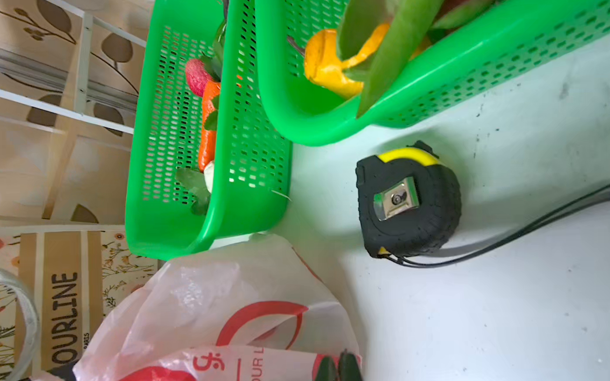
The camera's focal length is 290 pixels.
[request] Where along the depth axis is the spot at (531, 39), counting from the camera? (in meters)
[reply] Somewhere near 0.095 meters.
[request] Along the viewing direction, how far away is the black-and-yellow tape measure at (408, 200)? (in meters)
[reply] 0.176 meters.
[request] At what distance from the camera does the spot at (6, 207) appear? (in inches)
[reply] It's about 26.4 inches away.
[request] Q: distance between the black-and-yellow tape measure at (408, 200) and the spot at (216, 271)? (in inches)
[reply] Around 5.5 inches.
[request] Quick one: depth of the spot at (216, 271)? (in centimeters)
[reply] About 21.3 centimeters from the camera.
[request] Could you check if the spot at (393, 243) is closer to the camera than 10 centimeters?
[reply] No.
